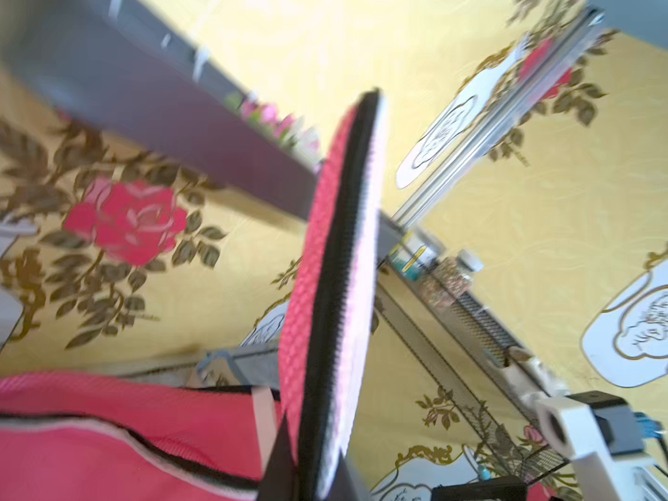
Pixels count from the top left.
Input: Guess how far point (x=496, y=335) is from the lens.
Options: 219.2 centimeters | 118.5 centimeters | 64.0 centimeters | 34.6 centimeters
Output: 64.0 centimeters
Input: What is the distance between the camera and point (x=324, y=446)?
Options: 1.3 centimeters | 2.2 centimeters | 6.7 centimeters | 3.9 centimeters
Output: 6.7 centimeters
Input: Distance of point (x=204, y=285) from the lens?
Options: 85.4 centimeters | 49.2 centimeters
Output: 49.2 centimeters
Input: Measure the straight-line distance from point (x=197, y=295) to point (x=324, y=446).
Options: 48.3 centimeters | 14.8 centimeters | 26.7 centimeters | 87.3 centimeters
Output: 48.3 centimeters
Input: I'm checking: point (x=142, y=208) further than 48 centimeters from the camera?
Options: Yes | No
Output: No
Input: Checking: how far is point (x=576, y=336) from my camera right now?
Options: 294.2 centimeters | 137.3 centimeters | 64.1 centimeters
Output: 64.1 centimeters
